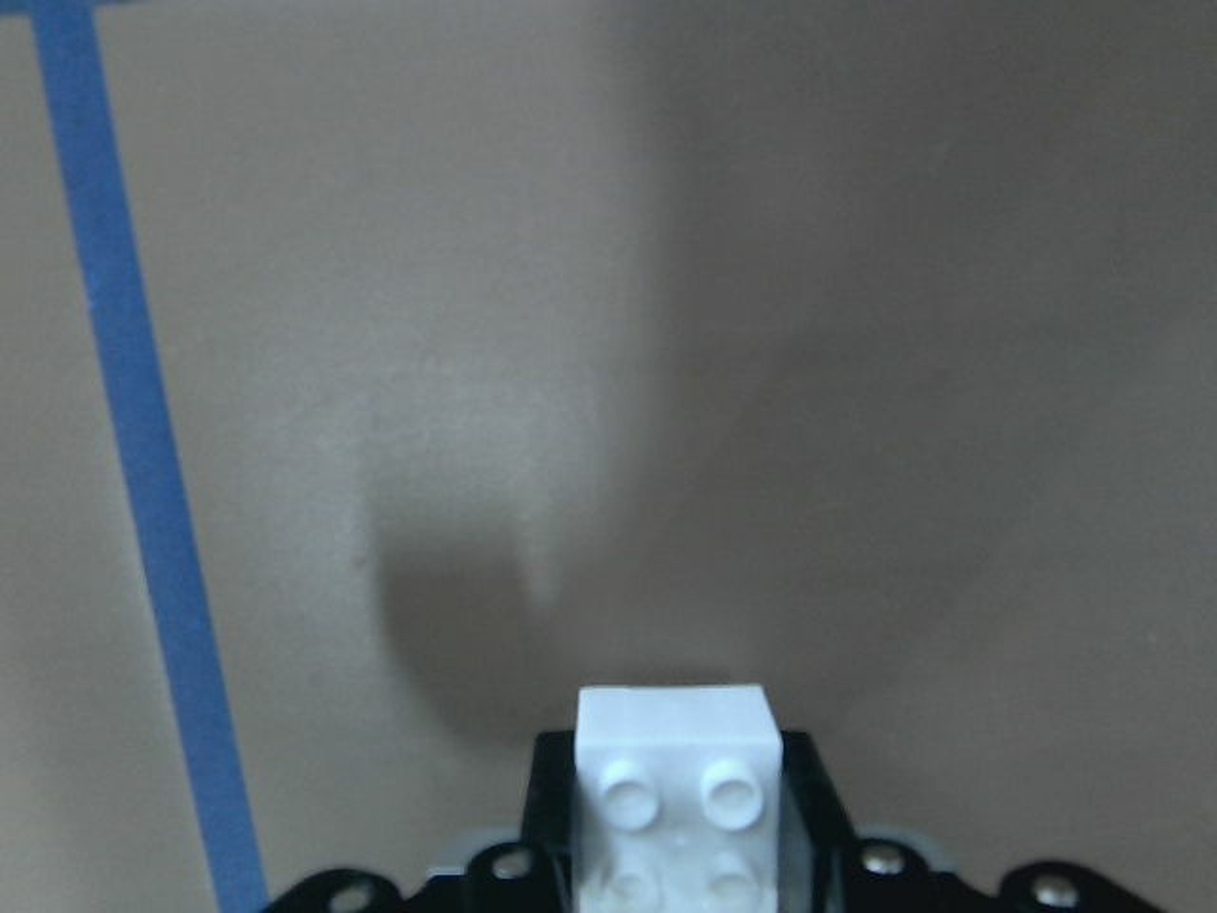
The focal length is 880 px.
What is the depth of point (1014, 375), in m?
0.150
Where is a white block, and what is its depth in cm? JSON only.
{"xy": [677, 765], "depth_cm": 13.9}
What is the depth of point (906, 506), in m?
0.154
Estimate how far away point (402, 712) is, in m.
0.162
